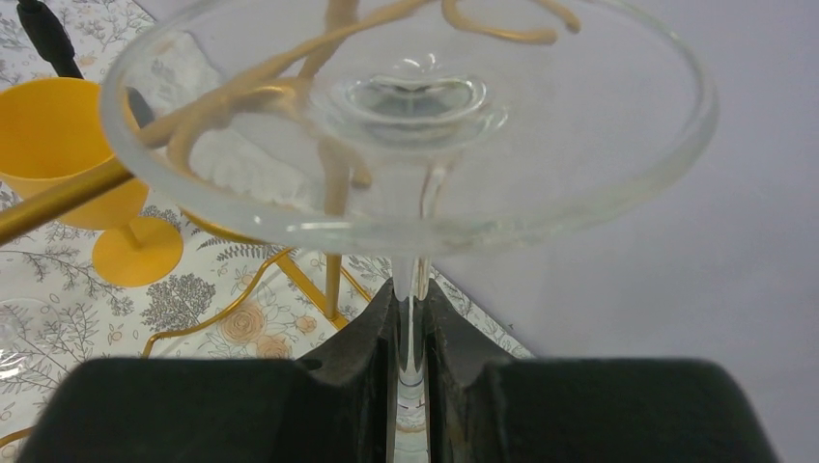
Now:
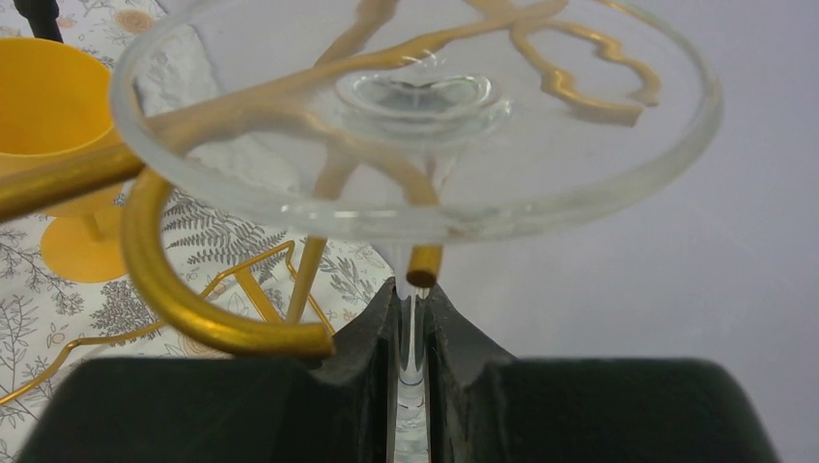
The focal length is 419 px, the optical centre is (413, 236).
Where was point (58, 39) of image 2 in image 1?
[78, 75]
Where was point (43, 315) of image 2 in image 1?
[103, 318]
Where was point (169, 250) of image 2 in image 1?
[200, 250]
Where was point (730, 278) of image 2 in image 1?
[714, 203]
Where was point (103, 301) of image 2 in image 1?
[149, 301]
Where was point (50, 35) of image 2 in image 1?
[71, 73]
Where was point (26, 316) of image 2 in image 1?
[89, 320]
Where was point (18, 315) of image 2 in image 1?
[83, 320]
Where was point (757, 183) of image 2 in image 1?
[720, 104]
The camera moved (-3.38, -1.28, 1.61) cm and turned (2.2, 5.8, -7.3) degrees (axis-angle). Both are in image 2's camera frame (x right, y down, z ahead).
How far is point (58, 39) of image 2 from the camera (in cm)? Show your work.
In image 1: (78, 75)
Lens distortion: small
With the camera's turn undone = (78, 75) rotated by (-2.2, -5.8, 7.3) degrees = (34, 33)
Shift in x = 34 − 58 = -24 px
Pixels from centre = 34 − 413 = -379 px
Depth = (focal length × move right − pixels from centre × move ahead) ÷ shift = (419 × (-3.38) − (-379) × 1.61) ÷ (-24) = (-1416.22 − (-610.19)) ÷ (-24) = -806.03 ÷ (-24) = 33.6 cm
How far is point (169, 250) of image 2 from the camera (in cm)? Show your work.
In image 1: (200, 250)
Lens distortion: small
With the camera's turn undone = (200, 250) rotated by (-2.2, -5.8, 7.3) degrees = (142, 236)
Shift in x = 142 − 169 = -27 px
Pixels from centre = 142 − 413 = -271 px
Depth = (focal length × move right − pixels from centre × move ahead) ÷ shift = (419 × (-3.38) − (-271) × 1.61) ÷ (-27) = (-1416.22 − (-436.31)) ÷ (-27) = -979.91 ÷ (-27) = 36.3 cm
